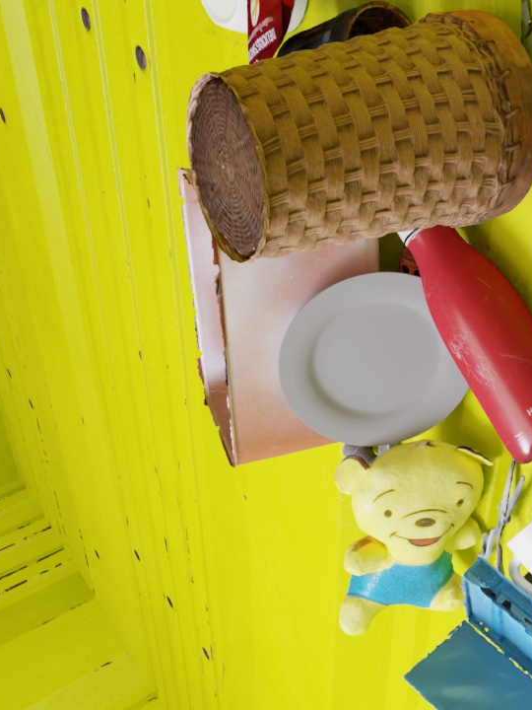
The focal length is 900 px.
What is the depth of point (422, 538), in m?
0.846
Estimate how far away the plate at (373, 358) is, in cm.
80.6
